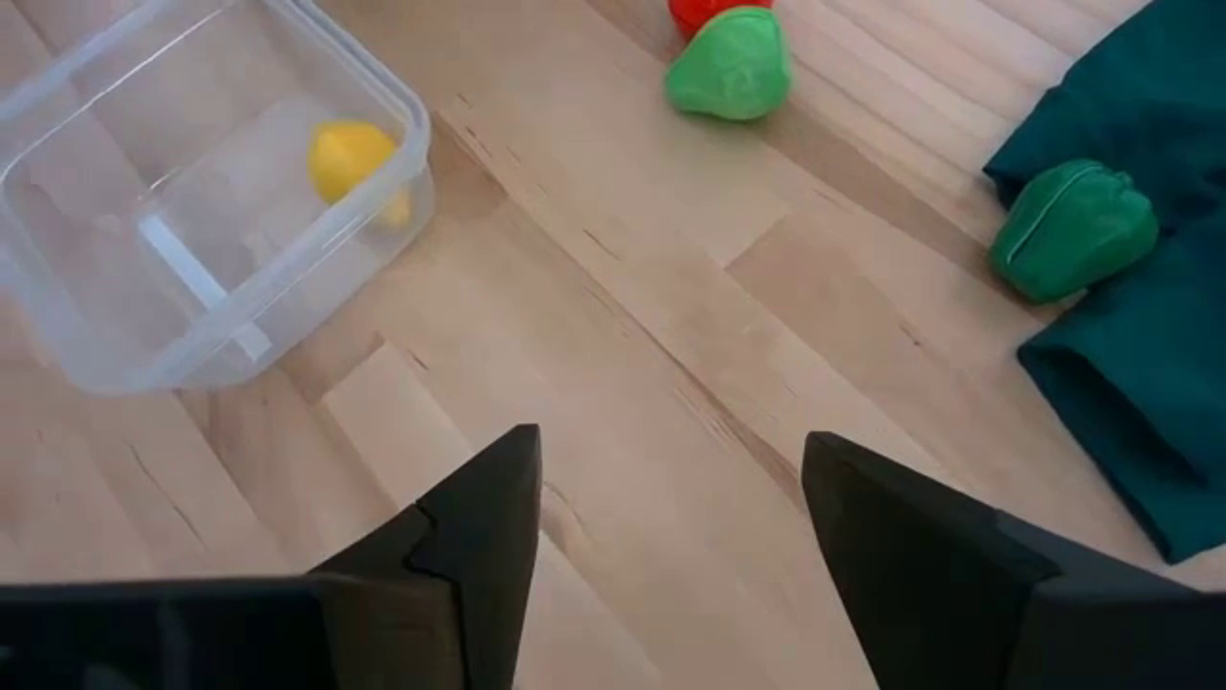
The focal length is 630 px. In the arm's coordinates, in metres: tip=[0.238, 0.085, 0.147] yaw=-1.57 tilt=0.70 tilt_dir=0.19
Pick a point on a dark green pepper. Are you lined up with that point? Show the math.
Dark green pepper: at (1079, 230)
Going straight down, the gripper lands at: (693, 518)
Offset right in the picture: about 0.156 m
Offset up in the picture: about 0.107 m
Picture right, in the arm's axes = (cos(yaw), sin(yaw)) = (cos(-1.57), sin(-1.57)) = (0.001, -1.000)
Picture up, in the arm's axes = (-sin(yaw), cos(yaw)) = (1.000, 0.001)
Move = offset right * picture right + offset up * picture up = 0.156 * (0.001, -1.000) + 0.107 * (1.000, 0.001) = (0.107, -0.156) m
Target = tip + move = (0.238, 0.085) + (0.107, -0.156) = (0.345, -0.071) m
Length of the move = sqrt(0.107^2 + (-0.156)^2) = 0.189 m
Lined up (within 0.02 m)? 0.189 >= 0.02, so no
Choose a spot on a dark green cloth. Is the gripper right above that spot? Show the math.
Dark green cloth: at (1125, 363)
Going straight down, the gripper lands at: (693, 518)
Offset right in the picture: about 0.164 m
Offset up in the picture: about 0.054 m
Picture right, in the arm's axes = (cos(yaw), sin(yaw)) = (cos(-1.57), sin(-1.57)) = (0.001, -1.000)
Picture up, in the arm's axes = (-sin(yaw), cos(yaw)) = (1.000, 0.001)
Move = offset right * picture right + offset up * picture up = 0.164 * (0.001, -1.000) + 0.054 * (1.000, 0.001) = (0.054, -0.164) m
Target = tip + move = (0.238, 0.085) + (0.054, -0.164) = (0.292, -0.079) m
Length of the move = sqrt(0.054^2 + (-0.164)^2) = 0.173 m
Lined up (within 0.02 m)? 0.173 >= 0.02, so no
